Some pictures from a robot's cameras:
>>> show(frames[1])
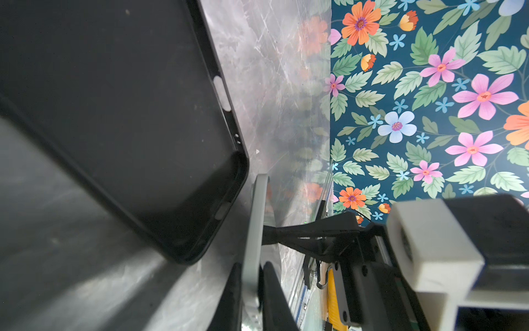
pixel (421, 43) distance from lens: 441 mm.
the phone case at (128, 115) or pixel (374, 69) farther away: Pixel (374, 69).
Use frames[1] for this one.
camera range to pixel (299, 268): 316 mm.
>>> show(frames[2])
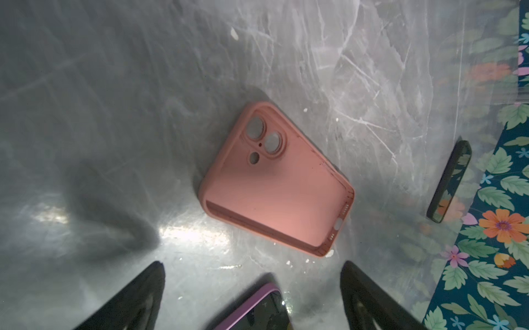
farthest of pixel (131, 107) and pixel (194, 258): Pixel (194, 258).
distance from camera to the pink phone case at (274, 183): 140 mm.
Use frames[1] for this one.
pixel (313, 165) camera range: 368 mm.
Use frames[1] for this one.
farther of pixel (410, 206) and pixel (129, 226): Pixel (410, 206).
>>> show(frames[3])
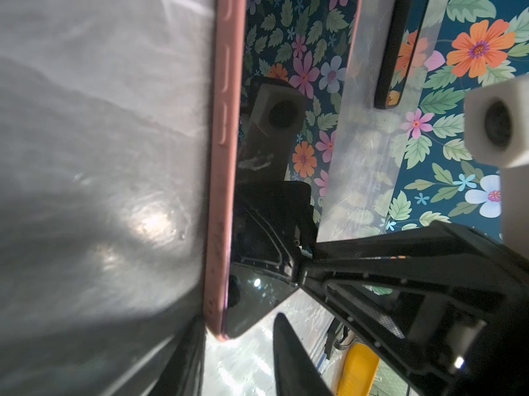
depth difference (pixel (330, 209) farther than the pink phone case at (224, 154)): 132 mm.
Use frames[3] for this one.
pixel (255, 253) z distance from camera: 95 mm.
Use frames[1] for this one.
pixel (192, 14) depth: 89 mm.
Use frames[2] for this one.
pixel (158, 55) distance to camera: 88 mm.
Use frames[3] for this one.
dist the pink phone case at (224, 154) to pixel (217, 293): 50 mm.
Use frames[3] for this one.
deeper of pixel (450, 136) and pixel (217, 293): Pixel (450, 136).
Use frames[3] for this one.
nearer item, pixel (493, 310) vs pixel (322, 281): Pixel (493, 310).
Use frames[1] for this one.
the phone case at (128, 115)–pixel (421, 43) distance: 638 mm.
